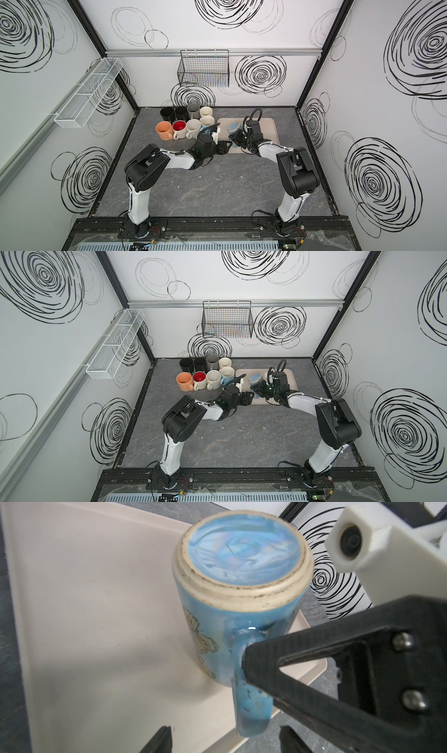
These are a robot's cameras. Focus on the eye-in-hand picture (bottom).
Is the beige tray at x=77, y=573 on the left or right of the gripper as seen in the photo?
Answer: left
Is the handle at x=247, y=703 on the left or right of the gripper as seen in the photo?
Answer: right
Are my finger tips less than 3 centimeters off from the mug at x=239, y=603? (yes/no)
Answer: No
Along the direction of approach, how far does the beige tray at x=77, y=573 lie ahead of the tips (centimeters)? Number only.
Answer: 10.4
